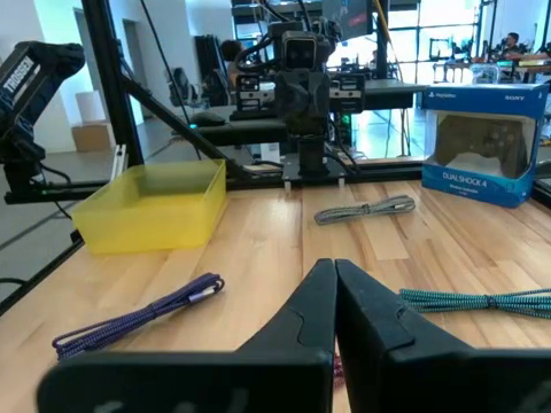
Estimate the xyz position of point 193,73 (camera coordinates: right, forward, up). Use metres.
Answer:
(-1.160, 5.408, 1.894)

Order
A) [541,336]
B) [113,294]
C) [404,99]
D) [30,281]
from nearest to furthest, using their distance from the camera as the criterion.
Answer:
[541,336], [113,294], [30,281], [404,99]

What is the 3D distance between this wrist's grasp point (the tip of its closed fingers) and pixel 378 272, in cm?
35.2

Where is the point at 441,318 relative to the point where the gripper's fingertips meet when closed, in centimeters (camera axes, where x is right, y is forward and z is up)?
(14.5, 24.4, -9.0)

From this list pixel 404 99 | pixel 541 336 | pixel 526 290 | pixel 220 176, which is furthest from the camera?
pixel 404 99

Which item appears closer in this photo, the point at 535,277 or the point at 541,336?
the point at 541,336

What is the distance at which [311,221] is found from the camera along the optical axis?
1.939 feet

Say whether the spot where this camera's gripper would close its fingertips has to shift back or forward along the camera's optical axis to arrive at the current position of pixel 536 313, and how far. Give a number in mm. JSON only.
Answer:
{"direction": "forward", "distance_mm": 230}

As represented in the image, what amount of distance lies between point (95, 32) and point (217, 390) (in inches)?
30.73

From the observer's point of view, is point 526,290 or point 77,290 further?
point 77,290

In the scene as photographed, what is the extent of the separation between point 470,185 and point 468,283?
0.279m

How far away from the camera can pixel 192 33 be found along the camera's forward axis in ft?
17.281

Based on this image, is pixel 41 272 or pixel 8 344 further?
pixel 41 272

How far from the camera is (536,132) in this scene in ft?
1.745

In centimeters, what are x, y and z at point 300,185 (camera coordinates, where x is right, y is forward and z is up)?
(5.1, 74.8, 4.3)

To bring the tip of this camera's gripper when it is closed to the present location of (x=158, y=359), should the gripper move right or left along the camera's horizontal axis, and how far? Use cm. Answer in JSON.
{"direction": "left", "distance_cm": 2.9}

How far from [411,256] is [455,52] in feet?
15.085

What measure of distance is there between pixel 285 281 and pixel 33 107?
722 millimetres

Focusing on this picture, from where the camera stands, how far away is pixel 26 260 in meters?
2.429

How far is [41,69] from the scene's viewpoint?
0.871 m

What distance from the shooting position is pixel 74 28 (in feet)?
17.146

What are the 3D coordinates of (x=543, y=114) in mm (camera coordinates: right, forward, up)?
(398, 522, 137)

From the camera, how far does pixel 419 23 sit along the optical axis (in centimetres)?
416.9

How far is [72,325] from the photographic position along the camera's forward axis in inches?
15.81

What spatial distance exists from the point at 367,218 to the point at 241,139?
64.3cm

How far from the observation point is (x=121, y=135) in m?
0.745
